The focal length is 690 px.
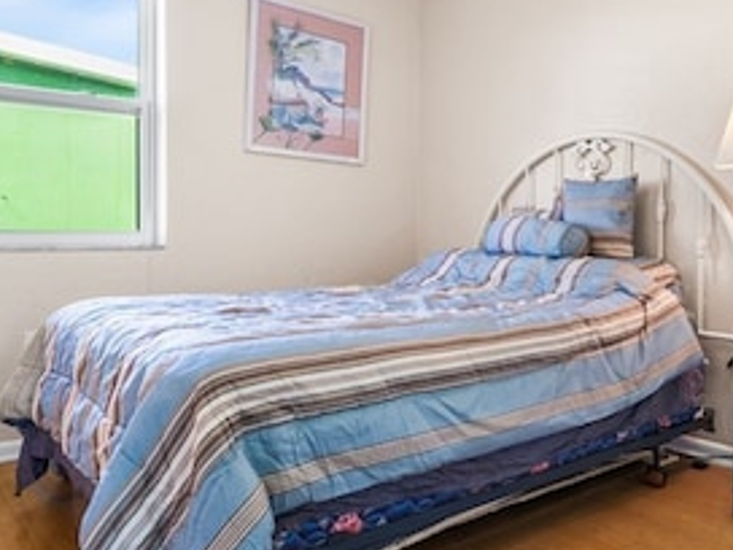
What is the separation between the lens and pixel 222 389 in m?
1.57

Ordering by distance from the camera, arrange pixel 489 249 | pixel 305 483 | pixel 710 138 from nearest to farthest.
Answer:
pixel 305 483 < pixel 710 138 < pixel 489 249

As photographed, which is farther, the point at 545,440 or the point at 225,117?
the point at 225,117

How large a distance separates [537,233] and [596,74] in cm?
86

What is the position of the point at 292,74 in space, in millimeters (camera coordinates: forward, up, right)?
(3779, 1091, -362)

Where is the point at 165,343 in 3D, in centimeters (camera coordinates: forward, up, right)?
(187, -17, -48)

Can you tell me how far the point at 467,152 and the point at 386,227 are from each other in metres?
0.69

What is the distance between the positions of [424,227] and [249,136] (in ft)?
3.99

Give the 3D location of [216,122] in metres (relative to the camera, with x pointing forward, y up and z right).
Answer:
(3.60, 0.77, -0.71)

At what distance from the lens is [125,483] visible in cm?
161

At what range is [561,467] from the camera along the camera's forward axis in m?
2.15

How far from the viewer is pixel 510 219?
10.4ft

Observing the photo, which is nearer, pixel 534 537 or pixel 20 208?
pixel 534 537

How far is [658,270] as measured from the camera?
2.56 metres

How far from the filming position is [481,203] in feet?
12.6

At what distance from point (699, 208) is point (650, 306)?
0.58 meters

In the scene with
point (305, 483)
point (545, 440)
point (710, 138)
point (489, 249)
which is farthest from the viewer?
point (489, 249)

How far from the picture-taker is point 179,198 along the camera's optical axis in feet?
11.6

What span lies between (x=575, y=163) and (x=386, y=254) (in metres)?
1.41

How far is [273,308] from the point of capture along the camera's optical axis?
8.31 feet

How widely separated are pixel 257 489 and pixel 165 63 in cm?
253

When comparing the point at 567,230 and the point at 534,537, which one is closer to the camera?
the point at 534,537

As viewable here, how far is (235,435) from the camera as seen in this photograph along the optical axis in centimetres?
154
